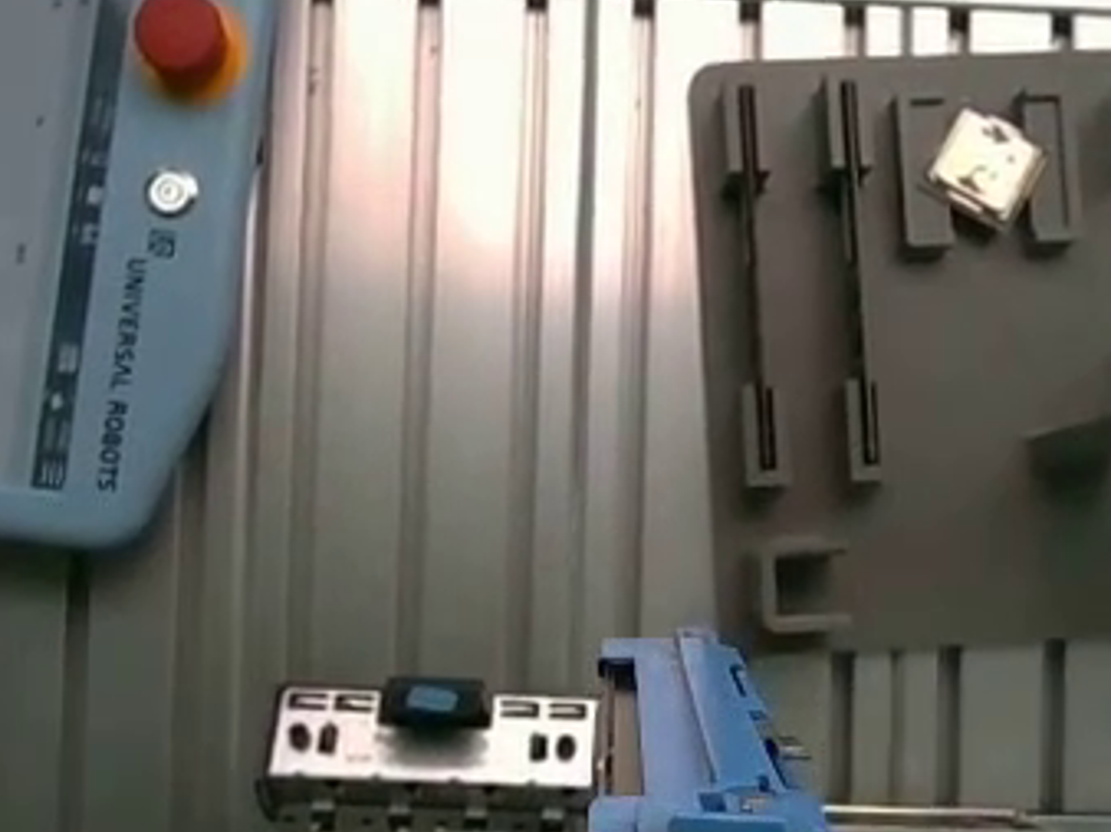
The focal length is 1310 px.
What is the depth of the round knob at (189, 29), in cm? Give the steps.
Actual span ≈ 3.0 cm
Edges: (151, 69), (216, 3)
Span in pixels = √((216 - 151)² + (69 - 3)²) = 93 px
Depth = focal length × actual span / span in pixels = 1310 × 3.0 / 93 = 42.3 cm
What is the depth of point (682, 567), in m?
0.478
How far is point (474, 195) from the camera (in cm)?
47.9
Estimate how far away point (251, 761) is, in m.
0.470
